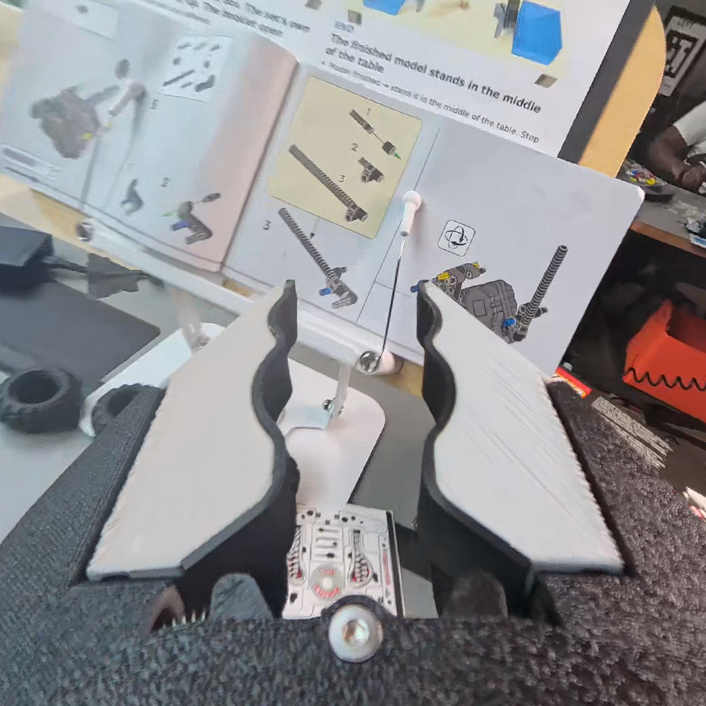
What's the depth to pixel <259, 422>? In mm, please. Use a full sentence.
Measured from the camera, pixel <259, 422> is 85 millimetres away.
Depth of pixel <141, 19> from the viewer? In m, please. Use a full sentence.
Measured from the camera, pixel <141, 19> is 0.269 metres away.
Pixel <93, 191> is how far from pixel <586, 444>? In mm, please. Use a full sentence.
Pixel <586, 444> and pixel <93, 191> sit about 314 millimetres from each other.
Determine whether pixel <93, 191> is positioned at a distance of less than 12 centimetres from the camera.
No
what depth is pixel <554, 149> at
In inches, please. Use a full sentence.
The camera sees pixel <554, 149> at a depth of 9.1 inches.
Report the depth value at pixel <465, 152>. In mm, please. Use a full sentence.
Seen from the camera, pixel <465, 152> lies at a depth of 238 millimetres.
